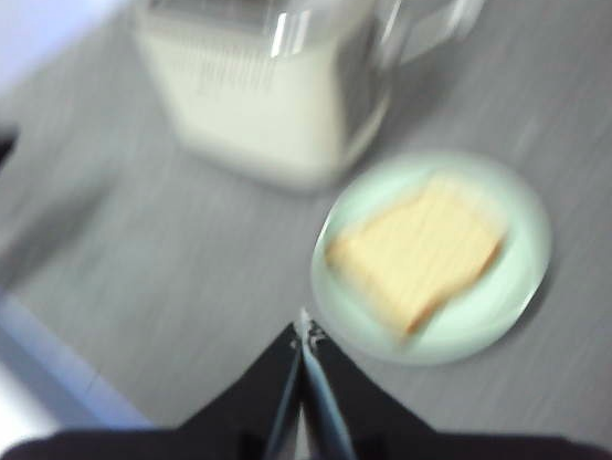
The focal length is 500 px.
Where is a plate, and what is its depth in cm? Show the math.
Pixel: (479, 314)
Endpoints: (329, 214), (529, 299)
Apparent span = sqrt((529 - 329)**2 + (299 - 214)**2) = 217 px
Real span ~ 19.8 cm
Depth = focal length * real span / apparent span = 500 * 19.8 / 217 = 45.6 cm
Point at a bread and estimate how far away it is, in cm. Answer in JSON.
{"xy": [429, 246], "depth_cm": 45.8}
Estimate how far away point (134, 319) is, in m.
0.494
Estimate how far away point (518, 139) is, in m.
0.554
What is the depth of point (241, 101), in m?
0.477
